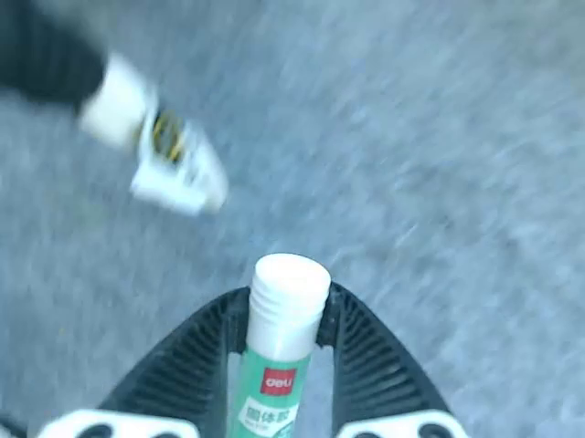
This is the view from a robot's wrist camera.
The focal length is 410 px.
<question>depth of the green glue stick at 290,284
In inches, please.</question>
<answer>approximately 4.6 inches</answer>
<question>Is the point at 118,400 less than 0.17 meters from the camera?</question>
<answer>yes</answer>
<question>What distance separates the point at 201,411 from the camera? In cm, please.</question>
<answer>approximately 8.2 centimeters</answer>
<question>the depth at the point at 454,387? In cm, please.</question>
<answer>approximately 18.6 centimeters</answer>
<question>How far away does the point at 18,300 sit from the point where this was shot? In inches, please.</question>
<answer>approximately 8.5 inches</answer>
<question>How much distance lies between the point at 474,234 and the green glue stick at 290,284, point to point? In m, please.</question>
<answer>approximately 0.109 meters</answer>
